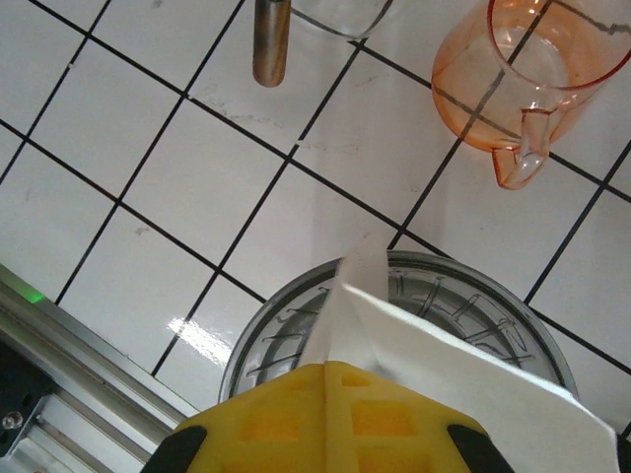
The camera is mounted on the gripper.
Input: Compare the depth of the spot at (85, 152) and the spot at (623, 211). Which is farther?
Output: spot at (85, 152)
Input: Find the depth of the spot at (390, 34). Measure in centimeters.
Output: 28.8
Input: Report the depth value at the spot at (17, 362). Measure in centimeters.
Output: 30.9
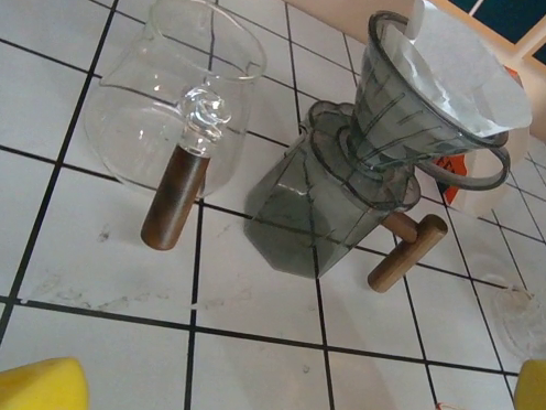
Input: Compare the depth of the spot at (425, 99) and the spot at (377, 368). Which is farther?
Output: spot at (377, 368)
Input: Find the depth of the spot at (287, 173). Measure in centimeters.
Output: 29.5
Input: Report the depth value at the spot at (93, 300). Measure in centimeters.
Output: 25.3
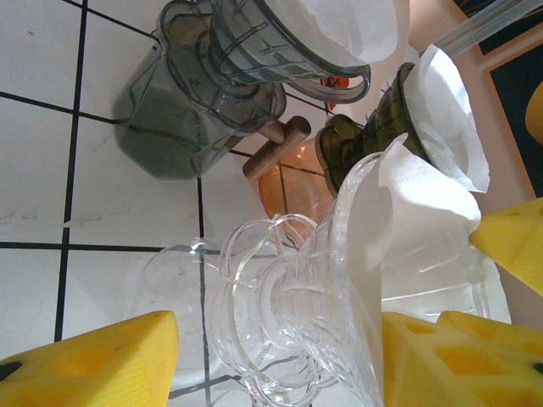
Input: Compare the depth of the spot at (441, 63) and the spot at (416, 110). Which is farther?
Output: spot at (441, 63)
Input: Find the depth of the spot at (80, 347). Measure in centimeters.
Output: 7.1
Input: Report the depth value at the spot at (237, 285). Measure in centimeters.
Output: 28.5
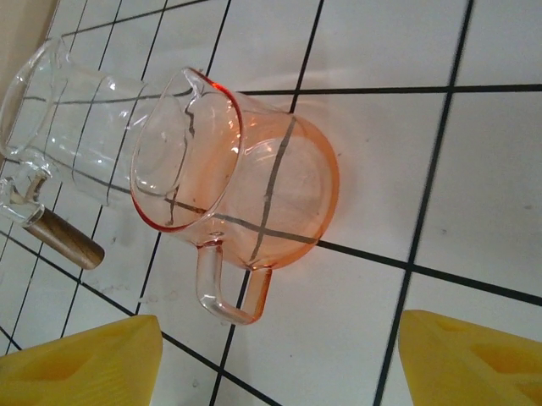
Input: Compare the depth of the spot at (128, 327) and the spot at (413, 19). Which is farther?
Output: spot at (413, 19)
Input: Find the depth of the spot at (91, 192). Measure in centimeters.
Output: 35.8
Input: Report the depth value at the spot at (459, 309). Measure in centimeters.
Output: 15.9
